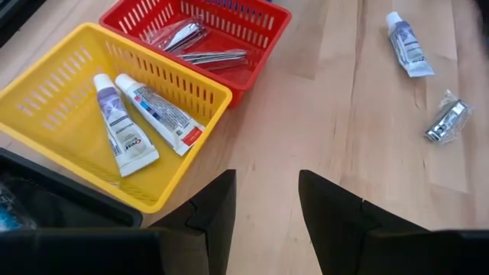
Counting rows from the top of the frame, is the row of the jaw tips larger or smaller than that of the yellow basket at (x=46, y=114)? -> Larger.
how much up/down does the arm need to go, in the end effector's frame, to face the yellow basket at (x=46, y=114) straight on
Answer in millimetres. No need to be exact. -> 2 millimetres up.
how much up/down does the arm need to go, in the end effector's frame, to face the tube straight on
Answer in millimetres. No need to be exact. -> 62 millimetres up.
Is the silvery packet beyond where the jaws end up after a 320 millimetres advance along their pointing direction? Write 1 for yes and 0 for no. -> 0
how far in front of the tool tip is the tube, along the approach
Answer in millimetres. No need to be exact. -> 231 millimetres.
